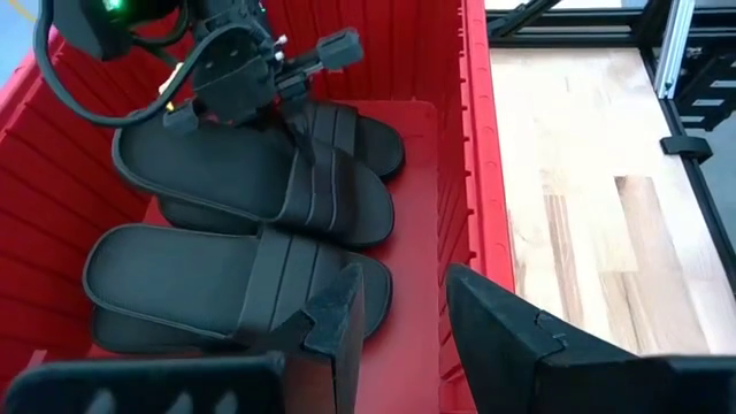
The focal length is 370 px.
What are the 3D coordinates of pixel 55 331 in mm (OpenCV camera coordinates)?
(-308, 118, 359)

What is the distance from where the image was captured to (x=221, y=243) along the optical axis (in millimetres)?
364

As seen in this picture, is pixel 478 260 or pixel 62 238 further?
pixel 62 238

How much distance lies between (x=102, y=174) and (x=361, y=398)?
376 mm

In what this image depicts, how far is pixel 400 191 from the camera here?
1.599 ft

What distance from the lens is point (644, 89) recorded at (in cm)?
56.0

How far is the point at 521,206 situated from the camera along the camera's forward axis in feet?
1.567

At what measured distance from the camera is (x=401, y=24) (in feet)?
1.491

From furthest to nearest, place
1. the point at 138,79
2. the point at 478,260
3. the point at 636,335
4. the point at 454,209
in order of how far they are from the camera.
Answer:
the point at 138,79 → the point at 636,335 → the point at 454,209 → the point at 478,260

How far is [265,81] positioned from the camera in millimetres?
271

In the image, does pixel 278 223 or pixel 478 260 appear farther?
pixel 278 223

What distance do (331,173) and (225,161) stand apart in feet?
0.372

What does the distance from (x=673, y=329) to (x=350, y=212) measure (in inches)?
14.45

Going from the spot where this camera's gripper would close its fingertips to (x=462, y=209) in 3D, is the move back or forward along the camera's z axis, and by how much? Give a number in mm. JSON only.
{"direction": "forward", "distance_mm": 170}

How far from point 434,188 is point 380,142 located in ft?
0.311

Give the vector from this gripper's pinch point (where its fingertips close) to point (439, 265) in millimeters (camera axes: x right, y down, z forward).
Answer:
(68, 42, 313)

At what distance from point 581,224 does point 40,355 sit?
0.594 m

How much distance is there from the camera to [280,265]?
1.080 ft

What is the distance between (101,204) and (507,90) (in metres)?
0.570

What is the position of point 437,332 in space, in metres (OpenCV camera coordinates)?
(0.072, 0.132, 0.401)

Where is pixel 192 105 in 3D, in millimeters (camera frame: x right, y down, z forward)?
(-152, -90, 315)

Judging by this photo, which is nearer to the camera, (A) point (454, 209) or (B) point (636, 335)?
(A) point (454, 209)

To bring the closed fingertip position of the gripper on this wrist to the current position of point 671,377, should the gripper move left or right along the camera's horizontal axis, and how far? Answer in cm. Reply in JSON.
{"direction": "right", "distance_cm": 2.0}

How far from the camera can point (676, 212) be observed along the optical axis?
0.459 meters

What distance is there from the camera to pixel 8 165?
31.8 cm

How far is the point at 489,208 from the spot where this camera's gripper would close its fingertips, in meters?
0.157

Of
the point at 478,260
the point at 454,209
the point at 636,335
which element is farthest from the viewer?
the point at 636,335
